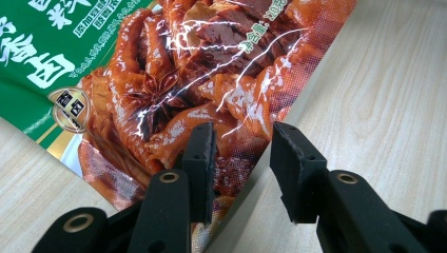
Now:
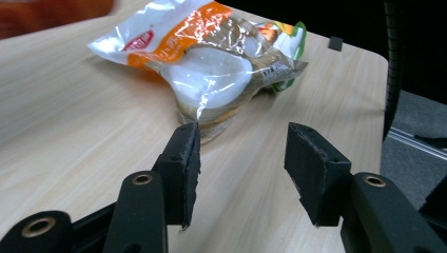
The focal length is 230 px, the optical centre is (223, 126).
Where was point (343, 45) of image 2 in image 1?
out of view
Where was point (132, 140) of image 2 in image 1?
hidden
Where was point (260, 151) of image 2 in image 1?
[318, 86]
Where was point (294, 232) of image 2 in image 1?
hidden
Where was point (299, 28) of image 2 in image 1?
out of view
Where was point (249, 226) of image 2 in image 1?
hidden
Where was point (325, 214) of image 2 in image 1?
on the gripper
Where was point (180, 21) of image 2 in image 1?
out of view
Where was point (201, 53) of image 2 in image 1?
out of view
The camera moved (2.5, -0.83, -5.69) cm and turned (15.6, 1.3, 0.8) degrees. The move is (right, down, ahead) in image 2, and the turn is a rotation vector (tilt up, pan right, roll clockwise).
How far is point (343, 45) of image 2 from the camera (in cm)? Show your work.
Match in image 1: out of view, so can't triangulate
Depth ≈ 37.7 cm
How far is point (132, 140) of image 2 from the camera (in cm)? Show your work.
Match in image 1: hidden, so can't triangulate
Depth ≈ 20.6 cm
